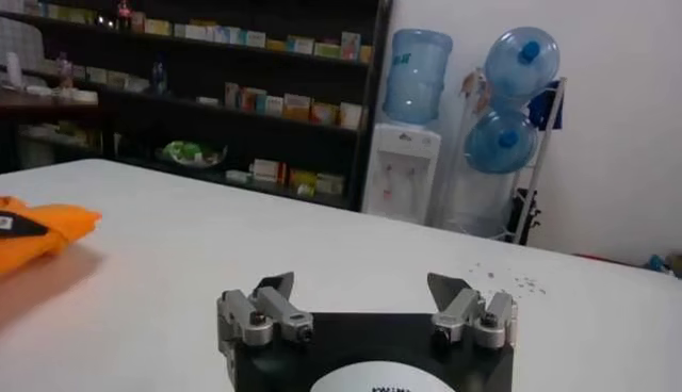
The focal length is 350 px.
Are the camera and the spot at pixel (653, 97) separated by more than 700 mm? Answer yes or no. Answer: yes
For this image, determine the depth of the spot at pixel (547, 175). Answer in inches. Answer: 71.5 in.
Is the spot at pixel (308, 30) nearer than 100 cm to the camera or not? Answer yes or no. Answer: no
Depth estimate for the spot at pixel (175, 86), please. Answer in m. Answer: About 2.082 m.
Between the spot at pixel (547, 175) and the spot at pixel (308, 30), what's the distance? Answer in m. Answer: approx 1.465 m
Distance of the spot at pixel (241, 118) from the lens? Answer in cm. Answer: About 202.9 cm from the camera.
